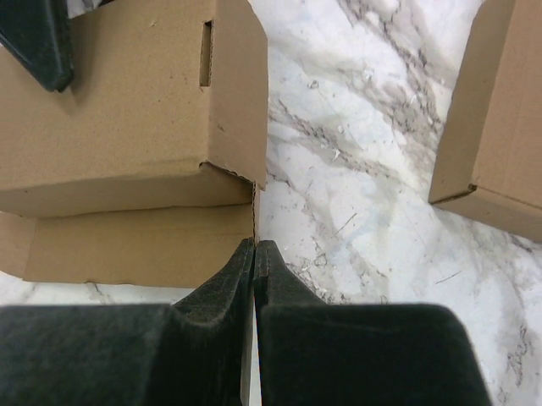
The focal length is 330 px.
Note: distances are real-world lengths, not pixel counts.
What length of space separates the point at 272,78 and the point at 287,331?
0.834 ft

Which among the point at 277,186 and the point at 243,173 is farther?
the point at 277,186

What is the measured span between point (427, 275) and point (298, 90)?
0.17m

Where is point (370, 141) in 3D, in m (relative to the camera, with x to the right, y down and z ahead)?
(0.075, -0.048, 0.256)

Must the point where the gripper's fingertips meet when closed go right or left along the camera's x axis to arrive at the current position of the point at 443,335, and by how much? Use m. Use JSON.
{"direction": "right", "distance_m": 0.023}

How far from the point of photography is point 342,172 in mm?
251

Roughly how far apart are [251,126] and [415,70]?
0.595 ft

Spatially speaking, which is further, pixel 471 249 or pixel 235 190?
pixel 471 249

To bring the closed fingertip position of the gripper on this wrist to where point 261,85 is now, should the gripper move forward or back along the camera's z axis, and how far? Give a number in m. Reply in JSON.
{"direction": "forward", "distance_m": 0.020}

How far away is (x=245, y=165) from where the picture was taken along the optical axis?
0.488 ft

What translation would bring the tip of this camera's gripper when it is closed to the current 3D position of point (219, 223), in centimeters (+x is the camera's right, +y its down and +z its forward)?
(-2.2, -0.8, 3.3)

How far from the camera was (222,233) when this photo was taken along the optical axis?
0.595ft

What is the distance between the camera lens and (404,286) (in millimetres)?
240

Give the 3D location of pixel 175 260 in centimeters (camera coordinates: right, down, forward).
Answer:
(-5.6, 3.2, 19.1)

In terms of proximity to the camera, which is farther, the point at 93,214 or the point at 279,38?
the point at 279,38

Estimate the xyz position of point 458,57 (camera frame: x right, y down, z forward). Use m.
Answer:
(0.152, -0.121, 0.269)

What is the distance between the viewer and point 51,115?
0.16 metres

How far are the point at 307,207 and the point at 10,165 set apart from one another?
0.587 feet

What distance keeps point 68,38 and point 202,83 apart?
63mm

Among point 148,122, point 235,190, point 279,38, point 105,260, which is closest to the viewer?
point 148,122

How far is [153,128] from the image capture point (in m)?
0.14

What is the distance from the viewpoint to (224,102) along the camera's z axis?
0.14m

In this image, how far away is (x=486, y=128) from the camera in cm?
20.6

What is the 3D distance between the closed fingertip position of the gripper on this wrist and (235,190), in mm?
28

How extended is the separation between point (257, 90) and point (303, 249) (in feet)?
0.40

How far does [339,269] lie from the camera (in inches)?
9.45

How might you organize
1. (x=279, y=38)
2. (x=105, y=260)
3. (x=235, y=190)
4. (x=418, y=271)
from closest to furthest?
(x=235, y=190), (x=105, y=260), (x=418, y=271), (x=279, y=38)
